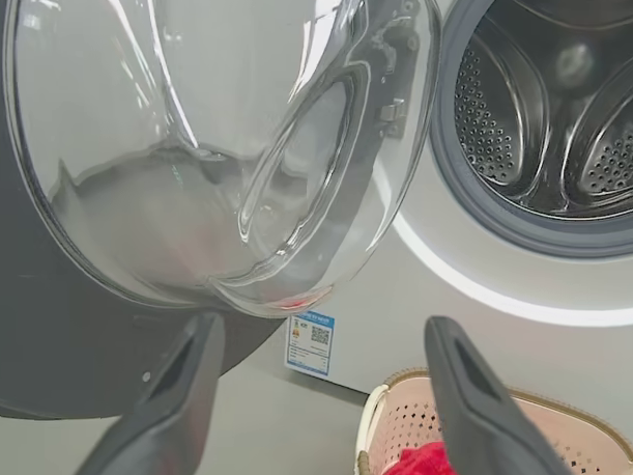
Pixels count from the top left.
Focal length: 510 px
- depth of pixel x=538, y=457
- About 2.4 in.
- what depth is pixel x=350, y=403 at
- Its depth is about 26.6 in.
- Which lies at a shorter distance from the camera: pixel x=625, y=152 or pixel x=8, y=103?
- Pixel x=8, y=103 is closer.
